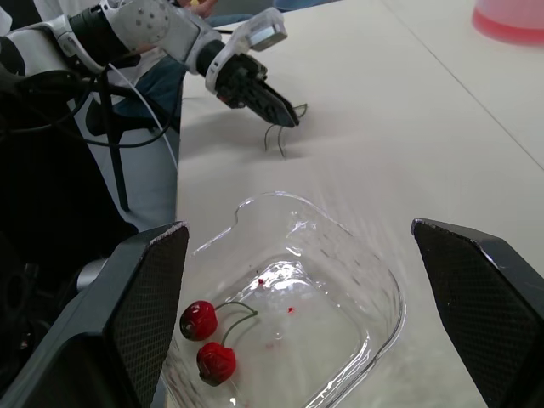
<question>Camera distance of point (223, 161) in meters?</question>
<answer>0.418</answer>
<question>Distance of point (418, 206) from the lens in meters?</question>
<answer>0.332</answer>
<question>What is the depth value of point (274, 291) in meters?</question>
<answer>0.300</answer>
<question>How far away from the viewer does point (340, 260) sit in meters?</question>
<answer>0.309</answer>
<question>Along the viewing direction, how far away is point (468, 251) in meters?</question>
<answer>0.074</answer>
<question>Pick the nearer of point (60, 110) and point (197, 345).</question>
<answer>point (197, 345)</answer>
